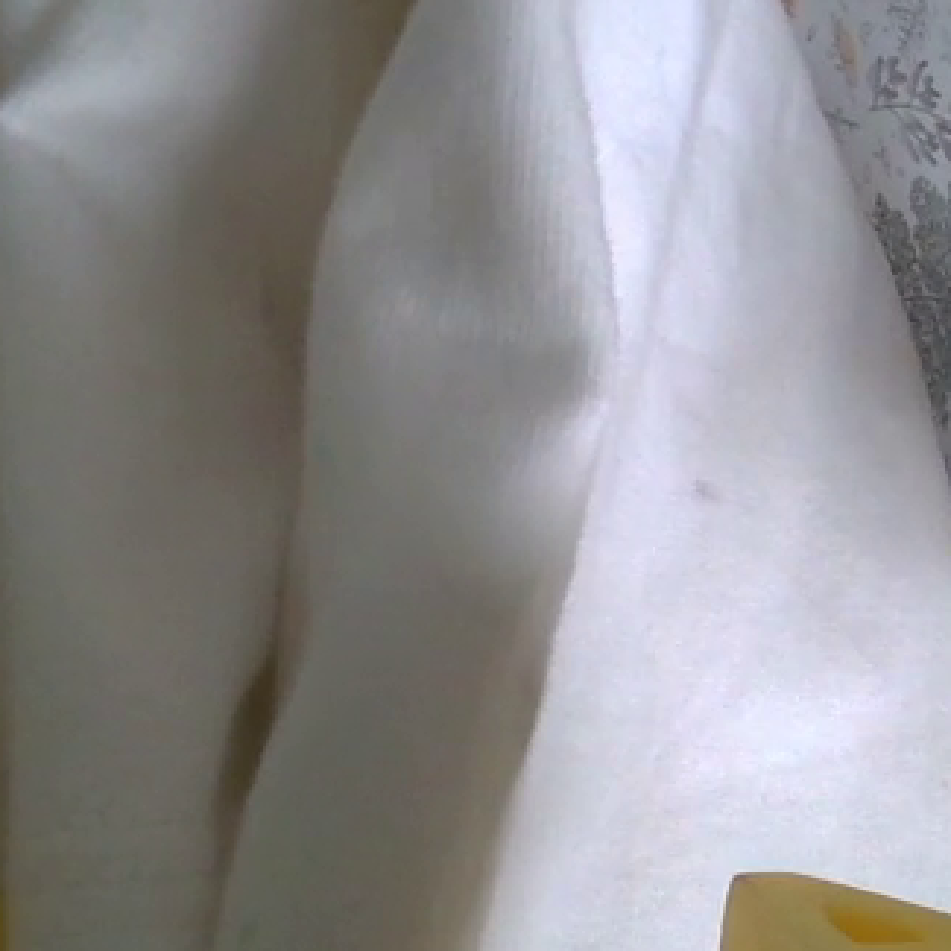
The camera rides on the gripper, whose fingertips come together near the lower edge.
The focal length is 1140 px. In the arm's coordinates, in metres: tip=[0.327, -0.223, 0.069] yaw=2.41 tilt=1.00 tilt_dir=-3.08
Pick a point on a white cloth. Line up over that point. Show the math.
White cloth: at (185, 159)
Going straight down, the gripper lands at: (73, 880)
Offset right in the picture ≈ -0.019 m (as if seen from straight overhead; perspective puts the point's pixel right of the landing spot)
Offset up in the picture ≈ 0.063 m
Picture right, in the arm's axes = (cos(yaw), sin(yaw)) = (cos(2.41), sin(2.41)) = (-0.744, 0.668)
Picture up, in the arm's axes = (-sin(yaw), cos(yaw)) = (-0.668, -0.744)
Move = offset right × picture right + offset up × picture up = -0.019 × (-0.744, 0.668) + 0.063 × (-0.668, -0.744) = (-0.028, -0.060) m
New position = tip + move = (0.327, -0.223) + (-0.028, -0.060) = (0.299, -0.283) m
Distance to move = √((-0.028)² + (-0.060)²) = 0.066 m
Lined up before moving (within 0.02 m)? 0.066 ≥ 0.02, so no
